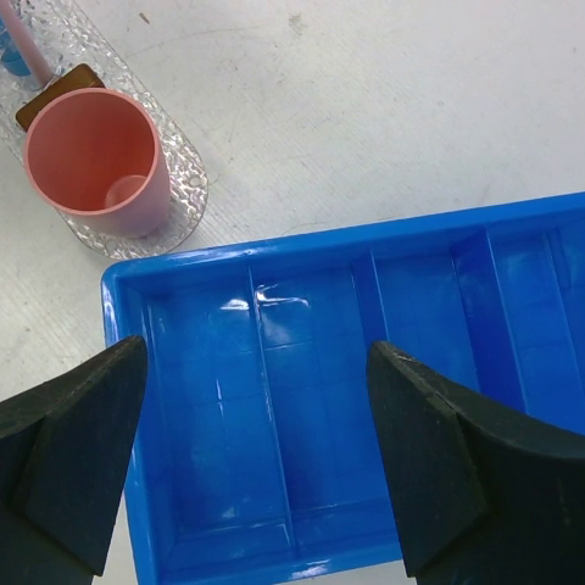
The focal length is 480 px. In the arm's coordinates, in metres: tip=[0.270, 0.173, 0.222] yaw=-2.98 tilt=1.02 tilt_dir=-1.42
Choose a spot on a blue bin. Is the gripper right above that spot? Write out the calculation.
Blue bin: at (525, 299)
Going straight down, the gripper lands at: (250, 359)
Gap right in the image ≈ 0.219 m
Gap up in the image ≈ 0.049 m
Image right, in the arm's axes = (cos(yaw), sin(yaw)) = (cos(-2.98), sin(-2.98)) = (-0.987, -0.161)
Image up, in the arm's axes = (-sin(yaw), cos(yaw)) = (0.161, -0.987)
Move = gap right × image right + gap up × image up = 0.219 × (-0.987, -0.161) + 0.049 × (0.161, -0.987) = (-0.208, -0.084) m
Goal = tip + move = (0.270, 0.173) + (-0.208, -0.084) = (0.062, 0.089) m
Distance to move = √((-0.208)² + (-0.084)²) = 0.224 m
Lined up (within 0.02 m)? 0.224 ≥ 0.02, so no
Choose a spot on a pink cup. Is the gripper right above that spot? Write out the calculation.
Pink cup: at (94, 163)
Going straight down, the gripper lands at: (250, 359)
Gap right in the image ≈ -0.113 m
Gap up in the image ≈ 0.137 m
Image right, in the arm's axes = (cos(yaw), sin(yaw)) = (cos(-2.98), sin(-2.98)) = (-0.987, -0.161)
Image up, in the arm's axes = (-sin(yaw), cos(yaw)) = (0.161, -0.987)
Move = gap right × image right + gap up × image up = -0.113 × (-0.987, -0.161) + 0.137 × (0.161, -0.987) = (0.134, -0.117) m
Goal = tip + move = (0.270, 0.173) + (0.134, -0.117) = (0.404, 0.056) m
Distance to move = √(0.134² + (-0.117)²) = 0.178 m
Lined up (within 0.02 m)? 0.178 ≥ 0.02, so no
